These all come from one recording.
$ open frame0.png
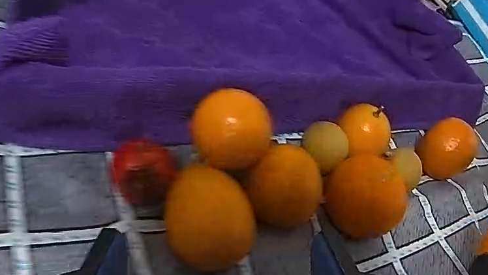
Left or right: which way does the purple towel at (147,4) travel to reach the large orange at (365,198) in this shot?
right

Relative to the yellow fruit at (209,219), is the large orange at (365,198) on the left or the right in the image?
right

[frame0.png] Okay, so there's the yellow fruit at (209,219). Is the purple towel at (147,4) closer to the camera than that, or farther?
farther

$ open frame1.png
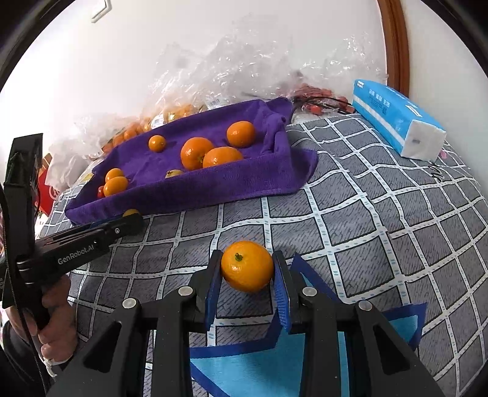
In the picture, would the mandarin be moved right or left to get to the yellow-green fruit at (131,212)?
left

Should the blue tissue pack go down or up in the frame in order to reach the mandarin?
down

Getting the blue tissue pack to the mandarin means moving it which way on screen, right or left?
left

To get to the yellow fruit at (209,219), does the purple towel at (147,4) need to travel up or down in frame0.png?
down

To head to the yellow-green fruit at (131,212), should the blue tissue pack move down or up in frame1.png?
down

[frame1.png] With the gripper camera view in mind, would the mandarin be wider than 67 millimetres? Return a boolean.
false

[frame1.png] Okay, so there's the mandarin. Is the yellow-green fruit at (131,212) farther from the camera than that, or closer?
farther

